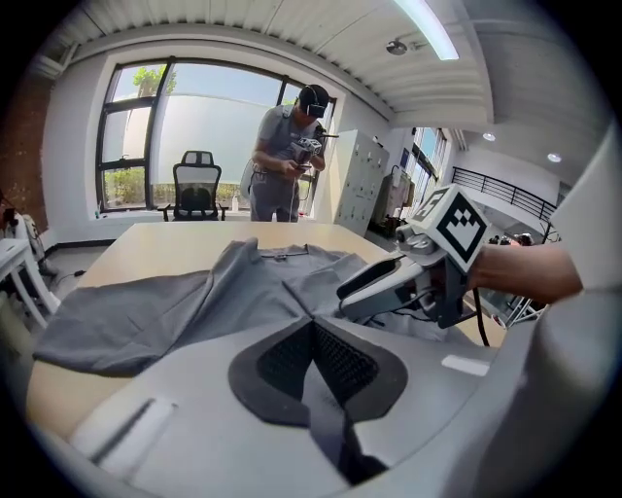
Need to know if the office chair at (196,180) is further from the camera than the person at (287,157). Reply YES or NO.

YES

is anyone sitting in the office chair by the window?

No, it's empty.

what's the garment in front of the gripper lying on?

It's lying on a light wood-coloured table.

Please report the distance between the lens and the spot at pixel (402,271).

approximately 14.1 cm

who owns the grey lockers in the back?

Can't tell from the photo.

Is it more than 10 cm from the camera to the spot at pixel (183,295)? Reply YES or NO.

YES

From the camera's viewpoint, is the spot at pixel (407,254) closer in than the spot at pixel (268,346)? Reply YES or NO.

NO

